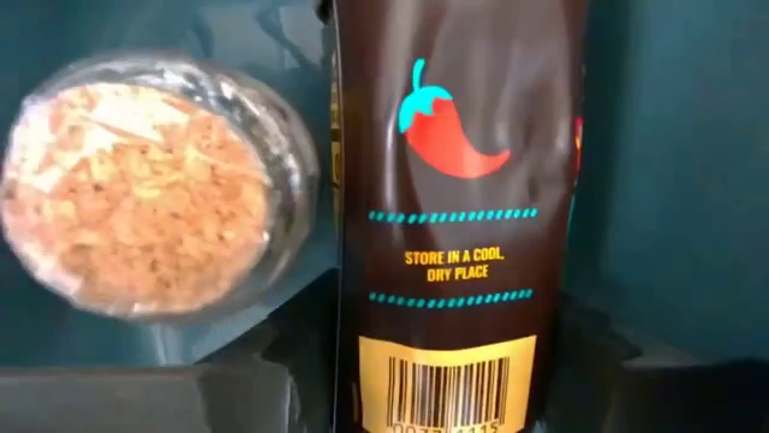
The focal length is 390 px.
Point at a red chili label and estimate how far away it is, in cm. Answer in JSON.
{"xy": [447, 138], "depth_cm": 6.4}
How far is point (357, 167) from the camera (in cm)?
6.7
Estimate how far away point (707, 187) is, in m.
0.07
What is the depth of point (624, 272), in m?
0.09
